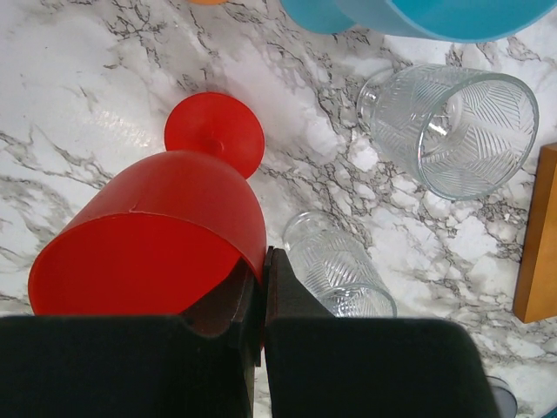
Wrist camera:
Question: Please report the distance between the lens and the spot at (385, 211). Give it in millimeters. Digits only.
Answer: 323

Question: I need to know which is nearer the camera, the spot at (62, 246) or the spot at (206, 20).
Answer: spot at (62, 246)

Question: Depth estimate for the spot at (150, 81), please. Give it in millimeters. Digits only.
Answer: 246

